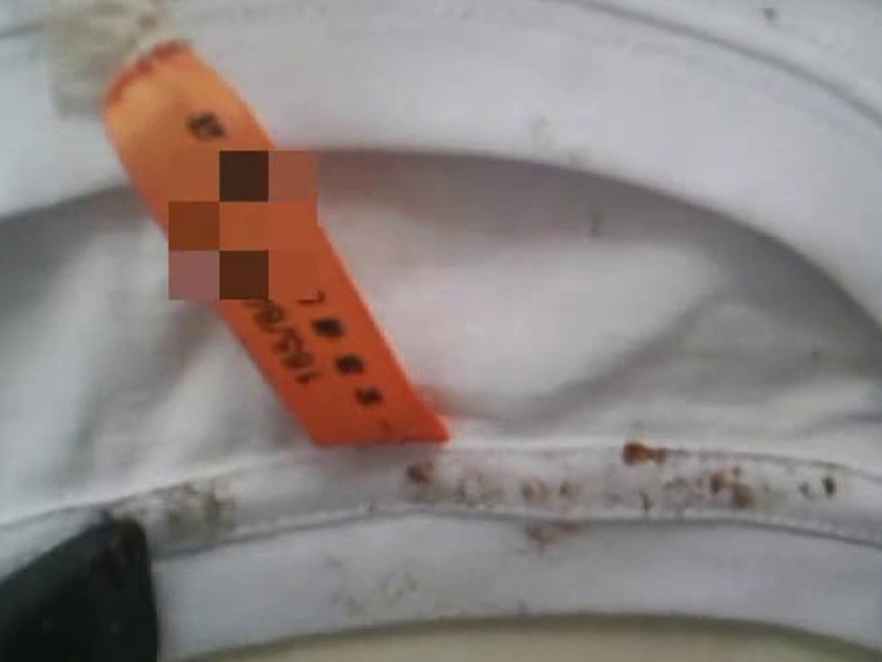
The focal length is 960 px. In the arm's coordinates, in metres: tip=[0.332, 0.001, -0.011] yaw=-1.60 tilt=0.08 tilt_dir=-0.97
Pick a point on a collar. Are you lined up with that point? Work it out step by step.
Collar: at (549, 541)
Spot straight below the gripper: (536, 582)
Gap right in the image ~ 0.002 m
Gap up in the image ~ 0.006 m
Image right, in the arm's axes = (cos(yaw), sin(yaw)) = (cos(-1.60), sin(-1.60)) = (-0.029, -1.000)
Image up, in the arm's axes = (-sin(yaw), cos(yaw)) = (1.000, -0.029)
Move = gap right * image right + gap up * image up = 0.002 * (-0.029, -1.000) + 0.006 * (1.000, -0.029) = (0.006, -0.002) m
New position = tip + move = (0.332, 0.001) + (0.006, -0.002) = (0.338, -0.001) m
Length of the move = sqrt(0.006**2 + (-0.002)**2) = 0.006 m
Lined up (within 0.02 m)? 0.006 < 0.02, so yes
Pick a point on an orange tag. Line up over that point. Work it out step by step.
Orange tag: at (265, 257)
Spot straight below the gripper: (536, 582)
Gap right in the image ~ -0.028 m
Gap up in the image ~ 0.044 m
Image right, in the arm's axes = (cos(yaw), sin(yaw)) = (cos(-1.60), sin(-1.60)) = (-0.029, -1.000)
Image up, in the arm's axes = (-sin(yaw), cos(yaw)) = (1.000, -0.029)
Move = gap right * image right + gap up * image up = -0.028 * (-0.029, -1.000) + 0.044 * (1.000, -0.029) = (0.045, 0.027) m
New position = tip + move = (0.332, 0.001) + (0.045, 0.027) = (0.377, 0.028) m
Length of the move = sqrt(0.045**2 + 0.027**2) = 0.052 m
Already lined up (within 0.02 m)? 0.052 >= 0.02, so no
